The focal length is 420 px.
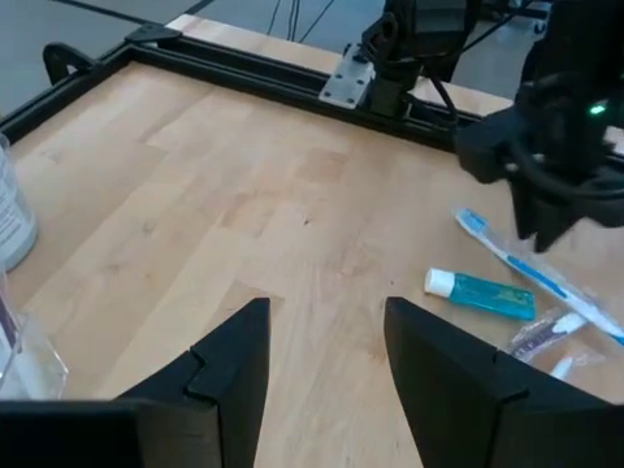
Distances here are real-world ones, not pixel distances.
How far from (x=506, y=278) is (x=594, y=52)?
206 millimetres

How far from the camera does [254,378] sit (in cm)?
8.1

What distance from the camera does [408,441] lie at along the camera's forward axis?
0.294m

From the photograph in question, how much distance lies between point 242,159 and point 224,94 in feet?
0.459

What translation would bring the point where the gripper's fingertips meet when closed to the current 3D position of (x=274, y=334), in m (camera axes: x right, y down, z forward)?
(-0.033, 0.060, 0.225)

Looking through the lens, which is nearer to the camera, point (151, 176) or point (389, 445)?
point (389, 445)

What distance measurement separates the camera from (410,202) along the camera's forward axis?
46.2 centimetres

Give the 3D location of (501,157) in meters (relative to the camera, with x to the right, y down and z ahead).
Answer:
(0.138, -0.056, 0.316)

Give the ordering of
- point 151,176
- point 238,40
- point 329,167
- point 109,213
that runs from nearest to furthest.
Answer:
1. point 109,213
2. point 151,176
3. point 329,167
4. point 238,40

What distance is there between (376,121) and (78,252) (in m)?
0.373

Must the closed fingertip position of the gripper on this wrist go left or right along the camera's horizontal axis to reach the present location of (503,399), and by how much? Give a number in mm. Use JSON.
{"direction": "right", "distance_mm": 23}

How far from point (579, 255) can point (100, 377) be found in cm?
45.6

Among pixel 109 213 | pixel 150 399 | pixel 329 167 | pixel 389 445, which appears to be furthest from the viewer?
pixel 329 167

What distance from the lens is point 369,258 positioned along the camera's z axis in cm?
40.1

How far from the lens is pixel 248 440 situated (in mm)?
79

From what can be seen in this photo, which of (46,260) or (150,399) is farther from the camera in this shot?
(46,260)

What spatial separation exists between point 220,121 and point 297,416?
365 millimetres

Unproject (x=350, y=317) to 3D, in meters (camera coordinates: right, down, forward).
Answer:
(0.031, 0.070, 0.355)

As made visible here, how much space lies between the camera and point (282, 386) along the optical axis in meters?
0.307

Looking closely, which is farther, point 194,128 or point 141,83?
point 141,83

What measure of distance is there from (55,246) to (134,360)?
5.53 inches

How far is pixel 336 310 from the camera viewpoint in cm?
35.8

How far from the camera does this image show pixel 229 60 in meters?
0.599

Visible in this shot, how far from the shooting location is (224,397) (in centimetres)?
6.0

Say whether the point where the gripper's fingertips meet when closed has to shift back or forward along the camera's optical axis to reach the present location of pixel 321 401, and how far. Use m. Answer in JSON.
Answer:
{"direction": "forward", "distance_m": 0.195}

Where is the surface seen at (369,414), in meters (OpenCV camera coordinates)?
(0.041, 0.129, 0.303)

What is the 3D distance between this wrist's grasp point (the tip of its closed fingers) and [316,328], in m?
0.241
